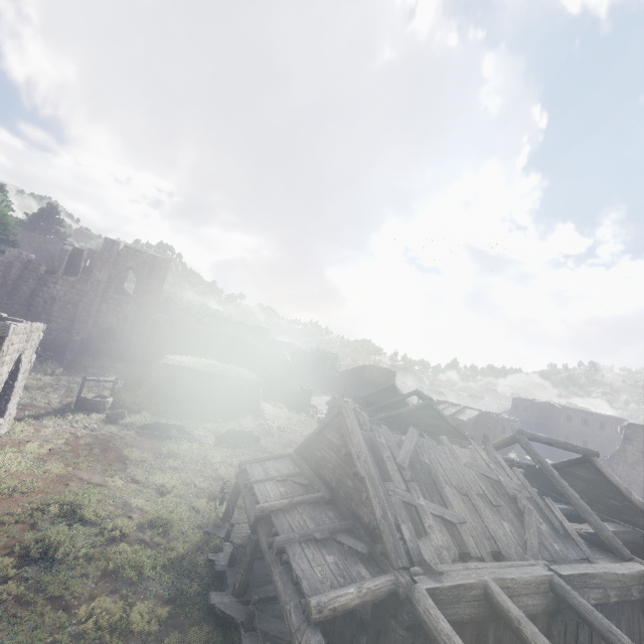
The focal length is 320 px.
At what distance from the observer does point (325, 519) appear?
10.0 m

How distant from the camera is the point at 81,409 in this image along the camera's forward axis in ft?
66.0

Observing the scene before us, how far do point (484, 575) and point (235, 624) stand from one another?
717cm

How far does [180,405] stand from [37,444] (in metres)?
10.4

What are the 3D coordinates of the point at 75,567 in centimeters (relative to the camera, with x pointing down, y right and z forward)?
(738, -741, 970)

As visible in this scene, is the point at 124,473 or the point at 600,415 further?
the point at 600,415

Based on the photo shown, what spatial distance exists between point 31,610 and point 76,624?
113cm

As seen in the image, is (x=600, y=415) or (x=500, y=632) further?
(x=600, y=415)

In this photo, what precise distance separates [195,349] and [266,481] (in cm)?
2461

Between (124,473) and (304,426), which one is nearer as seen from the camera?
(124,473)

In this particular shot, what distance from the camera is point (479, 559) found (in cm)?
913

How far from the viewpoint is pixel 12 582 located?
27.7 feet

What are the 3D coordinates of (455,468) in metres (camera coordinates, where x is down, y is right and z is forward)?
(5.30, 4.83, 11.66)

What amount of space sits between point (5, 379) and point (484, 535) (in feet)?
61.1

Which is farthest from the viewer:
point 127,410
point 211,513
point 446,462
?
point 127,410

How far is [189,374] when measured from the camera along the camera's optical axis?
26562mm

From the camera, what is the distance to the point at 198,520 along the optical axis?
14008 millimetres

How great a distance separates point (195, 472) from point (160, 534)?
17.3 feet

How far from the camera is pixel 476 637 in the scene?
7.63m

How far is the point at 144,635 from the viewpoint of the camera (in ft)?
27.5

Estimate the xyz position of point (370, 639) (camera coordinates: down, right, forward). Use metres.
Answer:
(7.45, 1.15, 7.56)

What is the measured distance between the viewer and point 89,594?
9.00m

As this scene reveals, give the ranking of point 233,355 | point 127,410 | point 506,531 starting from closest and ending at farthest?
1. point 506,531
2. point 127,410
3. point 233,355
